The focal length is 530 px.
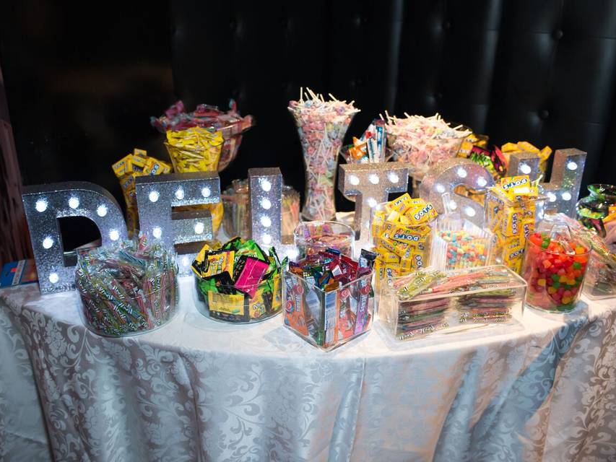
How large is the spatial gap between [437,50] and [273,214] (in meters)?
1.37

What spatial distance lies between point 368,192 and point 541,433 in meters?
0.76

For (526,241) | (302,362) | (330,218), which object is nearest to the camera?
(302,362)

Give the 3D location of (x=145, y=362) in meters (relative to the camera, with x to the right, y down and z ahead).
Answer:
(-0.35, 0.29, 1.14)

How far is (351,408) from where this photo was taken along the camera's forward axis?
1152 mm

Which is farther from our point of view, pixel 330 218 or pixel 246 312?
pixel 330 218

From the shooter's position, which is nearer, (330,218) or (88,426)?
(88,426)

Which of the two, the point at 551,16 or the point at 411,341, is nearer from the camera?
the point at 411,341

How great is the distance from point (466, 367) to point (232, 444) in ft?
1.80

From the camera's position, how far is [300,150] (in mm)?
2802

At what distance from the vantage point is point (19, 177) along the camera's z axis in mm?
1584

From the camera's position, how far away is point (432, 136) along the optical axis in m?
1.63

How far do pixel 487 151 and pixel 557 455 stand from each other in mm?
947

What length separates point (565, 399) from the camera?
1.35 meters

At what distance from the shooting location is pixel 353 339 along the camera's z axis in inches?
45.6

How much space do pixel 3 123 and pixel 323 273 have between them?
1113mm

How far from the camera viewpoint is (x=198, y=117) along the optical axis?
1.69 m

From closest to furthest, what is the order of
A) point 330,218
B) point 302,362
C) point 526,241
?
point 302,362 → point 526,241 → point 330,218

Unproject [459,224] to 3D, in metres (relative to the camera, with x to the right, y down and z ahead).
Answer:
(0.42, -0.02, 1.47)

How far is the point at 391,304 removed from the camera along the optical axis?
1.17m

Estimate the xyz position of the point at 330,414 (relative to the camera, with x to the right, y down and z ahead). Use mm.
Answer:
(49, 401, 1149)

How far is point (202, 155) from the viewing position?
1.48 metres

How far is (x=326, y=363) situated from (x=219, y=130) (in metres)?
0.80
